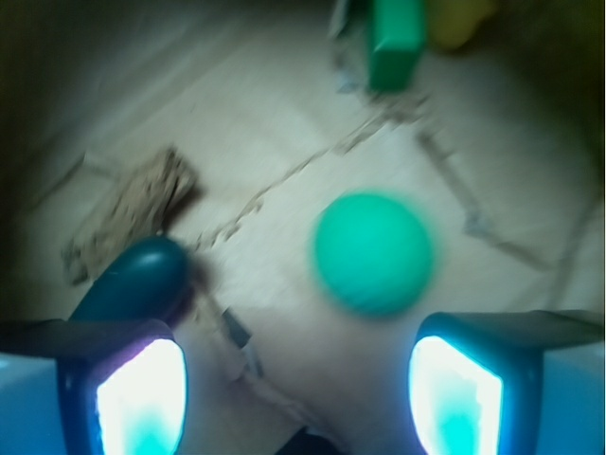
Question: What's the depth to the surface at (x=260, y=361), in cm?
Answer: ~11.4 centimeters

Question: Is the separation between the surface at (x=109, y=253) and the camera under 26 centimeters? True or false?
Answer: True

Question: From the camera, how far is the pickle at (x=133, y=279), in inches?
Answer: ~3.8 inches

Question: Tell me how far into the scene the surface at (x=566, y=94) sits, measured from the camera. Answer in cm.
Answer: ~11.5 centimeters

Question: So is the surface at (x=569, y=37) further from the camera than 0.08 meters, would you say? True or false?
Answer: True

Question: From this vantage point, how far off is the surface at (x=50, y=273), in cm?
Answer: ~12.5 centimeters

